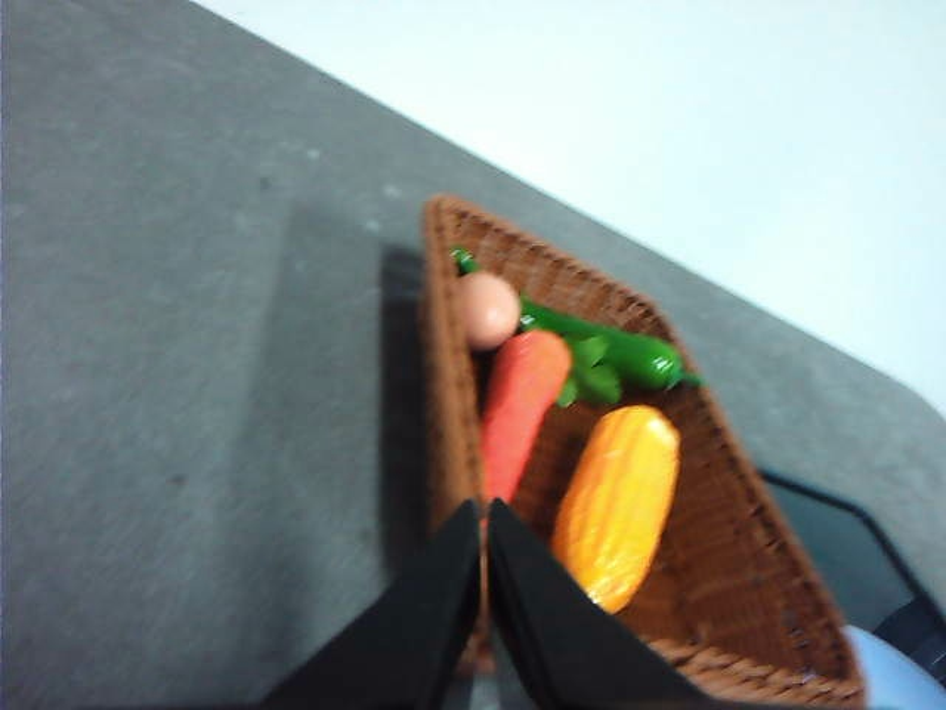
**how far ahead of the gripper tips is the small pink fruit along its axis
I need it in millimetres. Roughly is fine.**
251 mm.

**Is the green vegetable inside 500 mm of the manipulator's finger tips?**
Yes.

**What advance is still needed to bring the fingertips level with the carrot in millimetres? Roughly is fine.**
186 mm.

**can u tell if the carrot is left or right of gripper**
Right.

